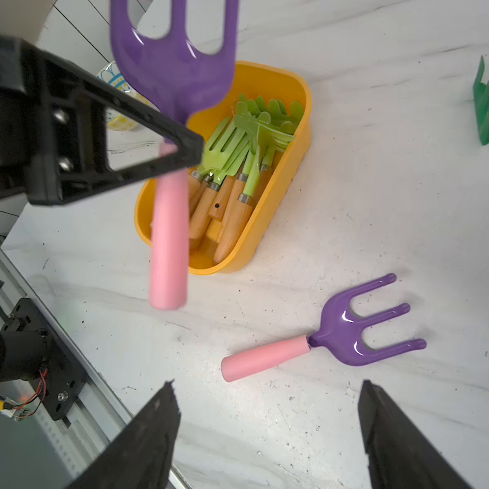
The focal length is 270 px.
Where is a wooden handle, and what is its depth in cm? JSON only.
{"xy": [216, 211], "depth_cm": 35.2}
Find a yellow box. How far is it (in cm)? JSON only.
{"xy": [263, 80], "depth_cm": 34.3}
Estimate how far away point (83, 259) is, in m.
0.445
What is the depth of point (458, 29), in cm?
33.7
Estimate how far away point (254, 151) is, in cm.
33.8
